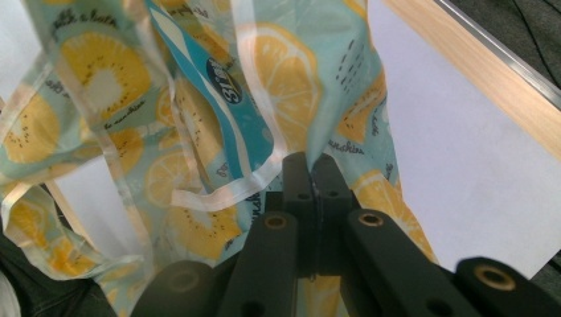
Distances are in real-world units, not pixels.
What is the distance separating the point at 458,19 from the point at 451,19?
0.853m

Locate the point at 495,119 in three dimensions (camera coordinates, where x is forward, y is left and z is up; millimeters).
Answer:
(356, -269, 48)

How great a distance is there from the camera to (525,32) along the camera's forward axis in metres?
1.057

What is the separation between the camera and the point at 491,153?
348 mm

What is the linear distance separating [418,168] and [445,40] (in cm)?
19.0

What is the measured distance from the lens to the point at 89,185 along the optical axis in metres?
0.368

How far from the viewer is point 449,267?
32.4cm

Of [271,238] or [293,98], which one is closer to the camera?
[271,238]

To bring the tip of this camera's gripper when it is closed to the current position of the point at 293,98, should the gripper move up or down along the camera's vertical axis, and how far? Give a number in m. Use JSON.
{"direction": "up", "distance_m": 0.028}

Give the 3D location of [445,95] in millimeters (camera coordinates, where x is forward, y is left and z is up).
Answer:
(366, -211, 80)

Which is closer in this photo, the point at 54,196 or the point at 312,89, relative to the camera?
the point at 312,89

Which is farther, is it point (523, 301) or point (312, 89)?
point (312, 89)

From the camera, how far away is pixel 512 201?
1.098 ft

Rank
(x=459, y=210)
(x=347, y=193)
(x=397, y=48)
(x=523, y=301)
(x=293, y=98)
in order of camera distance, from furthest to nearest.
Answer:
(x=397, y=48)
(x=459, y=210)
(x=293, y=98)
(x=347, y=193)
(x=523, y=301)

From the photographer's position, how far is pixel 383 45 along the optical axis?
1.268 ft

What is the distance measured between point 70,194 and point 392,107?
0.428 metres

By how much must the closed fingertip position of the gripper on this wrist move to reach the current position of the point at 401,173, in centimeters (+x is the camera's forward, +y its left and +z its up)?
(23.7, -13.9, -1.2)

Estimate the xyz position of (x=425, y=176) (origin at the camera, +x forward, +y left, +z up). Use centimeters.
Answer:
(34.7, -17.6, -2.2)

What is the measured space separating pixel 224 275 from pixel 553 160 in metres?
0.441

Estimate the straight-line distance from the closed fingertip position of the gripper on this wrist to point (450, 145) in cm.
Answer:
31.4

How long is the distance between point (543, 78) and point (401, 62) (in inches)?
39.83

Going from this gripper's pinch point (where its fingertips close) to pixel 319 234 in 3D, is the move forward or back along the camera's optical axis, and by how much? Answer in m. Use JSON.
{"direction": "back", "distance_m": 0.031}

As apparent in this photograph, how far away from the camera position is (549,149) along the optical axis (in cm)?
34.9

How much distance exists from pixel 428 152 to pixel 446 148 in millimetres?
23

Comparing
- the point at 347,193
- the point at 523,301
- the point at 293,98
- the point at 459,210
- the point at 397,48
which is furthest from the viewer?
the point at 397,48

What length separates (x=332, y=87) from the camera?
96 millimetres

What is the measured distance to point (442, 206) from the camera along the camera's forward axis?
0.338m
